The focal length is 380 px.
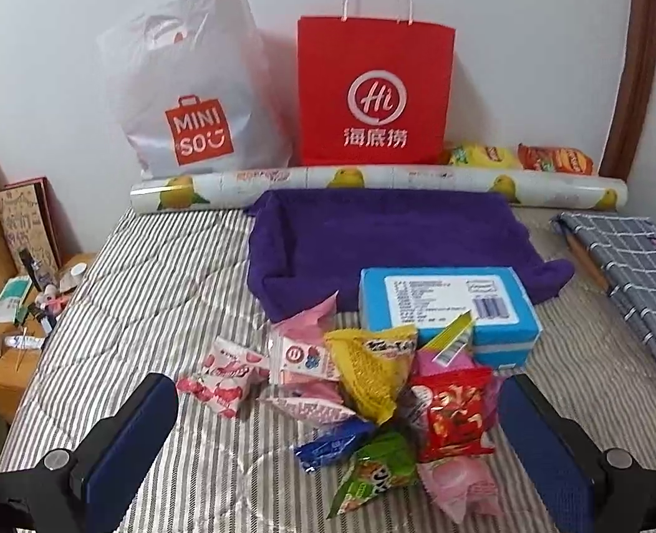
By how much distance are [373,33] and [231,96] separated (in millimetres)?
214

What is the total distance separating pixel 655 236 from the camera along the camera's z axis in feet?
1.543

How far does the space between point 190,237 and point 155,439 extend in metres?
0.450

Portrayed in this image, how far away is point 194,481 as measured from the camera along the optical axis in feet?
0.811

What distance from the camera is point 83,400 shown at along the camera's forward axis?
0.293 metres

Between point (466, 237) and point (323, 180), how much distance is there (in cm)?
21.5

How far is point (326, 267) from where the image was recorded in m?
0.447

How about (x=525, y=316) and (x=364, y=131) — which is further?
(x=364, y=131)

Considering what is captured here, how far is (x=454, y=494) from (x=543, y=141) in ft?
2.399

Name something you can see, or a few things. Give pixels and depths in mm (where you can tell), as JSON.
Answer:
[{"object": "red paper bag", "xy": [376, 90], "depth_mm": 510}, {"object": "white plastic bag", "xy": [189, 97], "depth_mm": 471}, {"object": "plain white wall", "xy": [32, 21]}]

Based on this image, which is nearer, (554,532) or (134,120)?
(554,532)

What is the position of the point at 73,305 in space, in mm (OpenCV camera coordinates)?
(-313, 47, 396)

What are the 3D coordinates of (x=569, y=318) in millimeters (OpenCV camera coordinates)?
(283, 62, 384)

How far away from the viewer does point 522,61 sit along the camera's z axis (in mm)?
582

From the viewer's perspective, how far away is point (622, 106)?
0.600 m

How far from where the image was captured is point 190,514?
226 millimetres

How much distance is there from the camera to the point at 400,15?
1.762 ft

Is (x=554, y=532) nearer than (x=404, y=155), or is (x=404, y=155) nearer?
(x=554, y=532)
